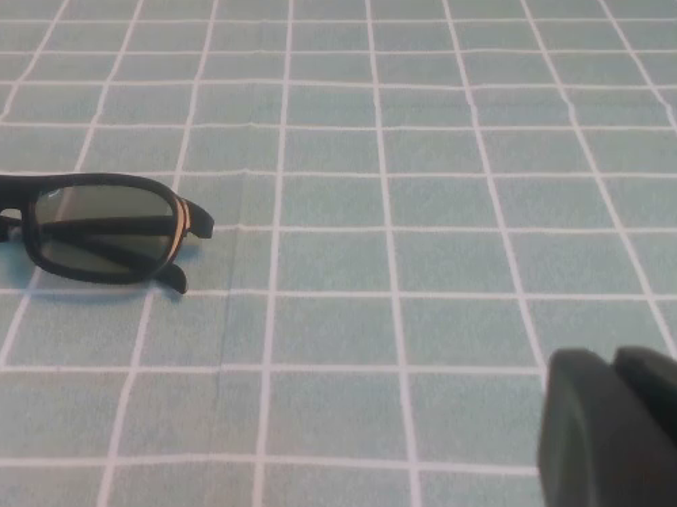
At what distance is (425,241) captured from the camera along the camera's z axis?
0.357 metres

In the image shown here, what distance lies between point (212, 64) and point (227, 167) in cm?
10.9

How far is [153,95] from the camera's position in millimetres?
458

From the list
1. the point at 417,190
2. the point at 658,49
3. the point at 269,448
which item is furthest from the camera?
the point at 658,49

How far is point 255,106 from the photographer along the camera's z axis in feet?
1.468

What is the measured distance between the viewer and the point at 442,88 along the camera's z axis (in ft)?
1.505

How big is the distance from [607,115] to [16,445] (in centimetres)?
32.4

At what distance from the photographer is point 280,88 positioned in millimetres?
462

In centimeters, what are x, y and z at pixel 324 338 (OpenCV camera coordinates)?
(-0.5, 3.2, 31.3)

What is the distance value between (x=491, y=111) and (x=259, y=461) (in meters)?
0.246

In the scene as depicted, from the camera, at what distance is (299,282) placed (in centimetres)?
33.8

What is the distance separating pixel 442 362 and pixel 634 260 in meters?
0.101

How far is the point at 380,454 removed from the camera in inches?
10.72

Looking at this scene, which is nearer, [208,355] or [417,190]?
[208,355]

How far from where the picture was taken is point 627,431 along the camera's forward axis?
0.094 metres

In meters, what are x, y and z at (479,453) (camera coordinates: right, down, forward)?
(0.046, 0.066, 0.273)

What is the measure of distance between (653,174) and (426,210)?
0.362 ft

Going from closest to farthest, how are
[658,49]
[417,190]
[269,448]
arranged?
[269,448]
[417,190]
[658,49]

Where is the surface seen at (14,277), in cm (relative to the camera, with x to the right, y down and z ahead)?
(-13.6, 1.0, 34.0)

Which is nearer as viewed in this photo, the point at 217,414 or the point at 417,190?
the point at 217,414

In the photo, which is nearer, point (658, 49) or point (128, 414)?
point (128, 414)

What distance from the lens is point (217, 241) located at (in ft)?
1.175

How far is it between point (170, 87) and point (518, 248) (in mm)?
224
